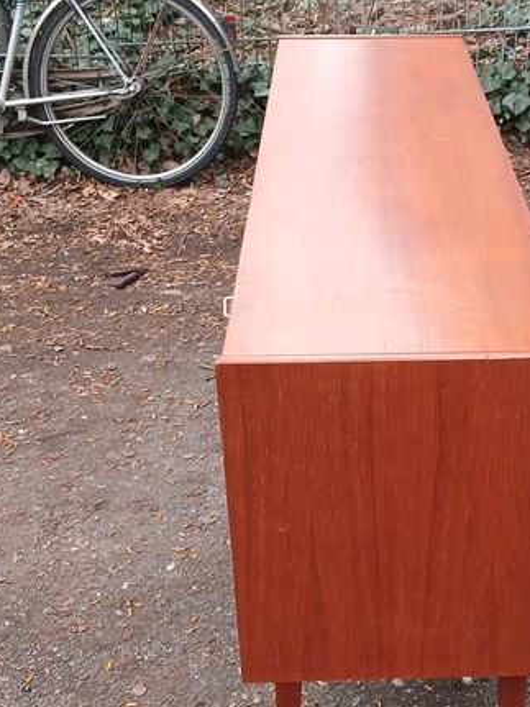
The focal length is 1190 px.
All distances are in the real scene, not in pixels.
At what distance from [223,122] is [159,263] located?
85 centimetres

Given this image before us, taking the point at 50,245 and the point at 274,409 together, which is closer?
the point at 274,409

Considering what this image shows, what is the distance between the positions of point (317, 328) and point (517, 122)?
3954 mm

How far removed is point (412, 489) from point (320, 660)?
38cm

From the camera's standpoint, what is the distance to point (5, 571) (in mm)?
3089

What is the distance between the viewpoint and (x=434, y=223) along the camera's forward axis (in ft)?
7.92

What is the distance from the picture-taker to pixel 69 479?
3.48 metres

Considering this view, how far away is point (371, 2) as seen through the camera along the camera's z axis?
18.9 feet

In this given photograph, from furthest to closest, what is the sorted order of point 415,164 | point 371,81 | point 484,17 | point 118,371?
point 484,17
point 118,371
point 371,81
point 415,164

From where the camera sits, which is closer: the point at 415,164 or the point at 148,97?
the point at 415,164

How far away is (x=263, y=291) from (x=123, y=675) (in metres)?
1.05

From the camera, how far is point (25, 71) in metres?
5.33

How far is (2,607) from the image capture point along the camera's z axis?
2.96 m

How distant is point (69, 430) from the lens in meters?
3.74

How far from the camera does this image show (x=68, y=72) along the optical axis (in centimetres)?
538

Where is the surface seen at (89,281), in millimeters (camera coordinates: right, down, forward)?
(-670, -270, 4714)

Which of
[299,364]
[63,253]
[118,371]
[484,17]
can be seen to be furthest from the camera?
[484,17]

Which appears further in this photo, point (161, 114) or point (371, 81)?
point (161, 114)

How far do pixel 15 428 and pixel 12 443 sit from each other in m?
0.09

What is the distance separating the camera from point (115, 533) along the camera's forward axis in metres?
3.21

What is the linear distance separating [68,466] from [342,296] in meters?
1.65

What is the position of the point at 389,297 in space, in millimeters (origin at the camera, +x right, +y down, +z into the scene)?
(220, -97, 2098)

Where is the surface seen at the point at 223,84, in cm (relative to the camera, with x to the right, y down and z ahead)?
(-17, -114, 527)
